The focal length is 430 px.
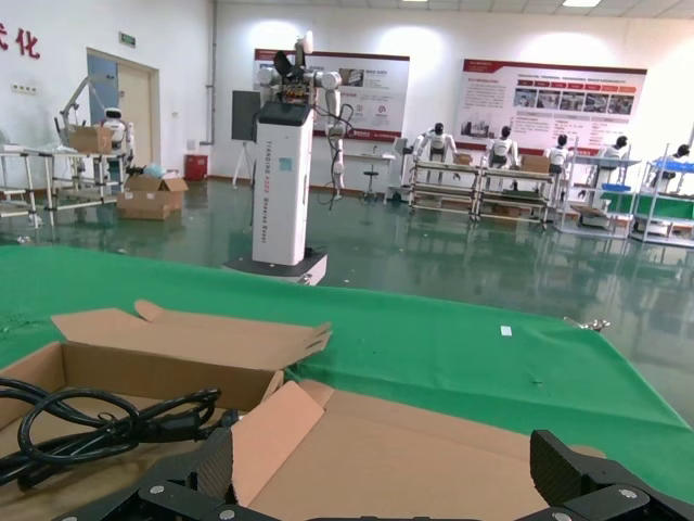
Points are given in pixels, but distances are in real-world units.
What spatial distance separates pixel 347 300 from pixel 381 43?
6357 millimetres

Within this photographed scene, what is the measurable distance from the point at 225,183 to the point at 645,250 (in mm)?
6057

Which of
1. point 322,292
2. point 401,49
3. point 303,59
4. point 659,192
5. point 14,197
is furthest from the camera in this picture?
point 401,49

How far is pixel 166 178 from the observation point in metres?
4.98

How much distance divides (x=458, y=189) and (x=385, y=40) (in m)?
2.43

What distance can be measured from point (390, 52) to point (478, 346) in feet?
21.10

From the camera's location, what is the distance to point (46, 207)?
14.181ft

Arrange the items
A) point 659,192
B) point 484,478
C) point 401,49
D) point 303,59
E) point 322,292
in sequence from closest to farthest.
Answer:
point 484,478 → point 322,292 → point 303,59 → point 659,192 → point 401,49

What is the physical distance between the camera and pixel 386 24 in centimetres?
615.5

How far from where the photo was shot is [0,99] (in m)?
4.29

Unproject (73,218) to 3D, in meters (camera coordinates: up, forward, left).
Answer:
(0.464, 4.410, 2.893)

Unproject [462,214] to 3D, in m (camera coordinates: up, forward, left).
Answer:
(0.699, 6.109, -1.626)

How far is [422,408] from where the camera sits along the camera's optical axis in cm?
47.9

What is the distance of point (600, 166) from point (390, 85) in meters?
3.12

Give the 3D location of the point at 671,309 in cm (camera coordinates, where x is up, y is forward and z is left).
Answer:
(-35.8, 321.0, -246.5)

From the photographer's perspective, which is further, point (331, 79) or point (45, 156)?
point (45, 156)

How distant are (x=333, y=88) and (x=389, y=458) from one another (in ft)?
8.28

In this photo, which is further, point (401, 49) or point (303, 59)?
point (401, 49)

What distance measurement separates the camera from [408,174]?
21.018 ft

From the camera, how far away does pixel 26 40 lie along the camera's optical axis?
14.652 ft

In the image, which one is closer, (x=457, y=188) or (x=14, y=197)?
(x=14, y=197)

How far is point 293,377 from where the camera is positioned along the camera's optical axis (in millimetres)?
508

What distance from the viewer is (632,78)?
5.75 meters
